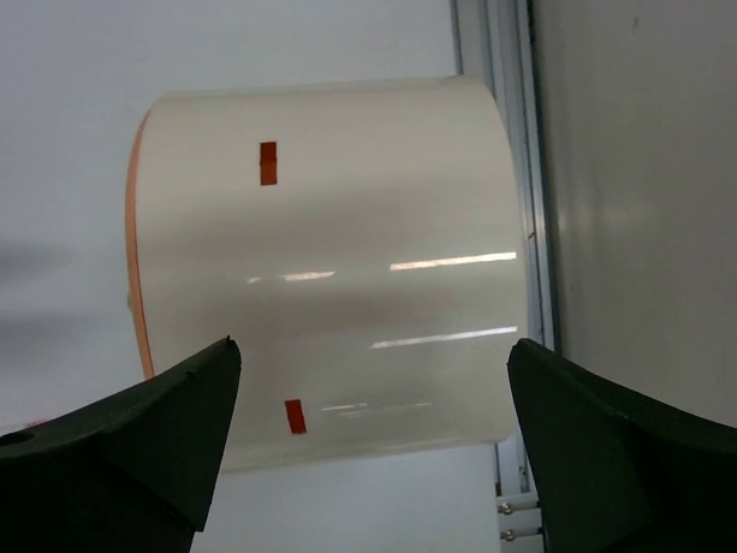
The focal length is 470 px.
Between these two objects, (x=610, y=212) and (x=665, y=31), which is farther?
(x=610, y=212)

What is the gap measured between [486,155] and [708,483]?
0.166 m

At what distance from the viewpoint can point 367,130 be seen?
0.688ft

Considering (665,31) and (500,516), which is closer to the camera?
(665,31)

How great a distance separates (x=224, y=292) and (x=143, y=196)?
0.053 meters

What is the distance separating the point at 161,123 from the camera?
0.215 metres

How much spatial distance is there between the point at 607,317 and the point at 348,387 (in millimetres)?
271

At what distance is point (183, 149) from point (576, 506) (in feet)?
0.640

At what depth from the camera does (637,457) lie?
0.245 ft

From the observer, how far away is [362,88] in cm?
23.2

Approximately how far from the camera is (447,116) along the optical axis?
21.2 cm

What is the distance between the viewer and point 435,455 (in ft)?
1.531

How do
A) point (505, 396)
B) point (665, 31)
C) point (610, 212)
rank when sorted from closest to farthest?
point (505, 396), point (665, 31), point (610, 212)

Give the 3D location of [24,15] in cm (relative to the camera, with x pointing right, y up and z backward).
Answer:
(-30.6, 23.3, -42.9)

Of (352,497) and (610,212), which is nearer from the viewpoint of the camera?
(610,212)

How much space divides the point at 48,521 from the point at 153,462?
0.028m

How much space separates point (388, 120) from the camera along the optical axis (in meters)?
0.212

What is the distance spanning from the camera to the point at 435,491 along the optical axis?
0.468m

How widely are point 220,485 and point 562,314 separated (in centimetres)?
38.0

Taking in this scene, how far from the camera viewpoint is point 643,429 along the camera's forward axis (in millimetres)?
76

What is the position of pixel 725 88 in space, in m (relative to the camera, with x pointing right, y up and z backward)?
(0.181, 0.095, -0.232)

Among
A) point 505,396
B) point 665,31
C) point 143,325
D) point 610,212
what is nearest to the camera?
point 143,325

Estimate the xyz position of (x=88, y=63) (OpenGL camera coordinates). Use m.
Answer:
(-0.254, 0.194, -0.433)
